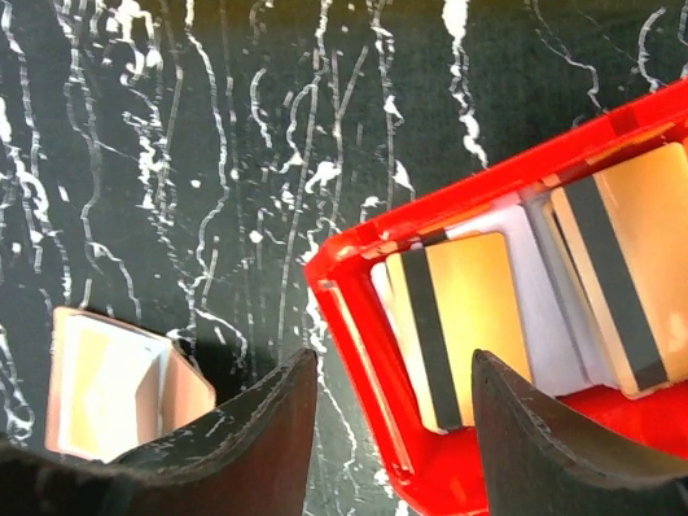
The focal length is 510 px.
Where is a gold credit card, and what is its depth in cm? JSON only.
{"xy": [452, 287], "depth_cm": 22.3}
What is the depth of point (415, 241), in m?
0.218
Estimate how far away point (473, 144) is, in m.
0.240
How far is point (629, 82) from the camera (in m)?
0.217
